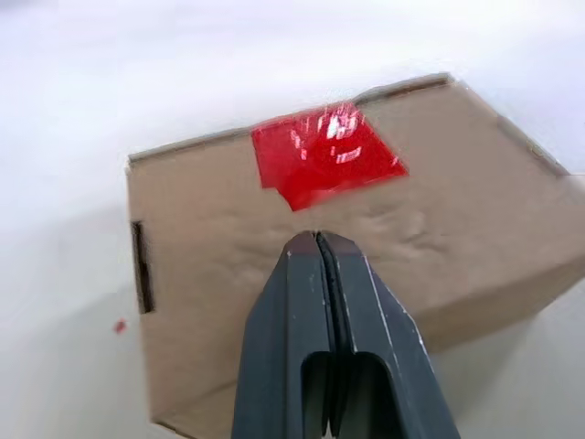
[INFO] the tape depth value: 127 mm
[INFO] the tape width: 47 mm
